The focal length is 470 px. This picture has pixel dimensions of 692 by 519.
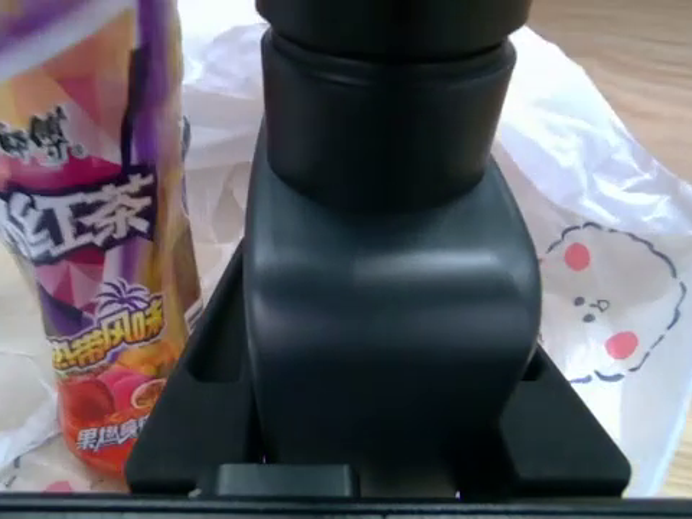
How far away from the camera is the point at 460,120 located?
0.188ft

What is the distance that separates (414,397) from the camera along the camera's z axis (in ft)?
0.212

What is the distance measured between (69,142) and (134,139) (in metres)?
0.013

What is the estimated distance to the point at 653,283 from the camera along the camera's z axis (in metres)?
0.147

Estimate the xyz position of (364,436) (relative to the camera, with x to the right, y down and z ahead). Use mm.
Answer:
(3, 26, 71)

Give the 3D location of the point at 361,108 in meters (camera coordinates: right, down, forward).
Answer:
(0.002, -0.018, 0.055)

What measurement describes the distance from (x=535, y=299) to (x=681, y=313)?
4.21 inches

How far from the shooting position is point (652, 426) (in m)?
0.131

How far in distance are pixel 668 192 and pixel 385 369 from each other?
0.460 feet

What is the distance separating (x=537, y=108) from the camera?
6.21 inches

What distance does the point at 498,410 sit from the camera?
69 millimetres

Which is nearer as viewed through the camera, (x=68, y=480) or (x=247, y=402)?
(x=247, y=402)

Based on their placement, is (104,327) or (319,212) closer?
(319,212)

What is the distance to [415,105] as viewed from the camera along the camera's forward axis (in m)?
0.054

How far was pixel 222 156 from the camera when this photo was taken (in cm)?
26.6

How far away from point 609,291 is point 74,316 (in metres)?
0.159

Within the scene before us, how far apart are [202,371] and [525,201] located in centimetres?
13.9

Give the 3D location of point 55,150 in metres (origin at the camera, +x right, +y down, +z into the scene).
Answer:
(-0.056, -0.021, 0.086)

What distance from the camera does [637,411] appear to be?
13.5 cm

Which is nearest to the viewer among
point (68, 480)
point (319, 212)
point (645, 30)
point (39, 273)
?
point (319, 212)

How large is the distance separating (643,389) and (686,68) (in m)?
0.266

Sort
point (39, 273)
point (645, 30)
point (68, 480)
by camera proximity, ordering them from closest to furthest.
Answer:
1. point (39, 273)
2. point (68, 480)
3. point (645, 30)

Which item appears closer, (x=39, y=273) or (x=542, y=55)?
(x=39, y=273)
